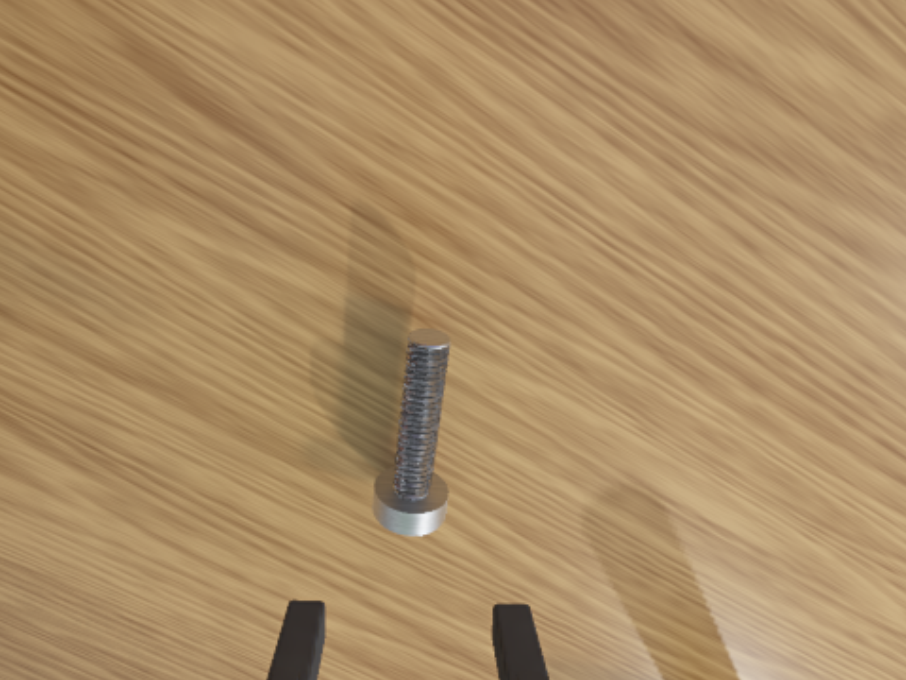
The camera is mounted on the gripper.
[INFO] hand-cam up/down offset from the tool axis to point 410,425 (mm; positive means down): -17
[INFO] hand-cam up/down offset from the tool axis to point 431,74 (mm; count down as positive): -109
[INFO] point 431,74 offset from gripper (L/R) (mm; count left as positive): -5
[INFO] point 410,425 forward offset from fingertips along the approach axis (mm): 58
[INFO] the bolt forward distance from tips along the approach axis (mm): 61
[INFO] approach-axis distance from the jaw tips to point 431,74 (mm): 57
